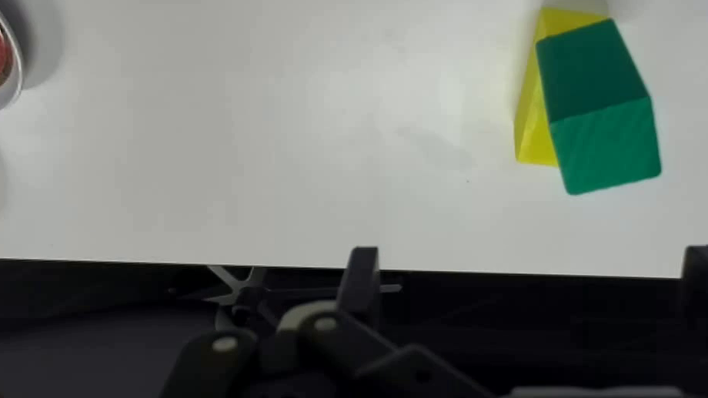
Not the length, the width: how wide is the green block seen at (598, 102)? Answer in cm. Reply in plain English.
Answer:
Maybe 2.8 centimeters.
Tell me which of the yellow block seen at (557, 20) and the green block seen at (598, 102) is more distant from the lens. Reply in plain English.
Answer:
The yellow block is the farther one.
